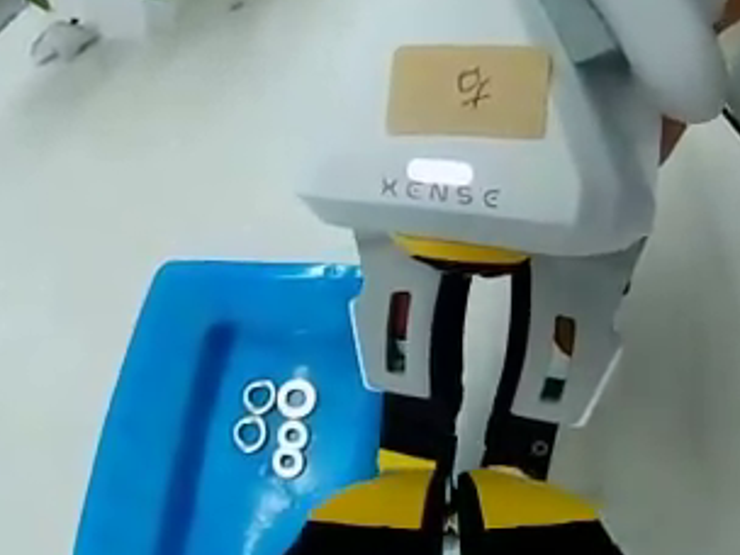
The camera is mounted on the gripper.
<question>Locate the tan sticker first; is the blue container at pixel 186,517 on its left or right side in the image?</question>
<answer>Left.</answer>
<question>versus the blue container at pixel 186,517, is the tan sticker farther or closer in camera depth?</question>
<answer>Closer.</answer>
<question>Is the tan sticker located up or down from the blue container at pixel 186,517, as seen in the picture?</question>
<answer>Up.</answer>
